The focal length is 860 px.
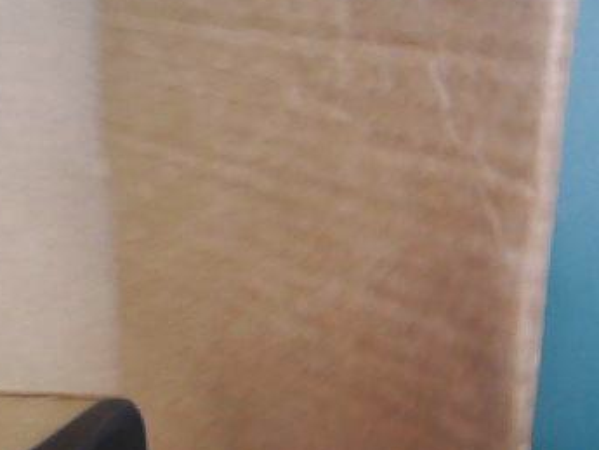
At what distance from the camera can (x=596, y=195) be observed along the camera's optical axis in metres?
0.215

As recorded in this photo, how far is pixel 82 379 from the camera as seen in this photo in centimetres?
22.8

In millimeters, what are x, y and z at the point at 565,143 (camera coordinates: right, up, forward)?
(68, 21, 215)

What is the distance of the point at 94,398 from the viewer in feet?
0.746

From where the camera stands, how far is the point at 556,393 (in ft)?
0.723

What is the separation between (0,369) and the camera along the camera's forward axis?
0.230 m

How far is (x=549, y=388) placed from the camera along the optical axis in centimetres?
22.0

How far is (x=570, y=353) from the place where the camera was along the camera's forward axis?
0.219 metres

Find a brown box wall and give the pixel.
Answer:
(337, 212)

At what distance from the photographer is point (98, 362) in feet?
0.746

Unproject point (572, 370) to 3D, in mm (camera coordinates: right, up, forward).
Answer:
(72, -38, 220)
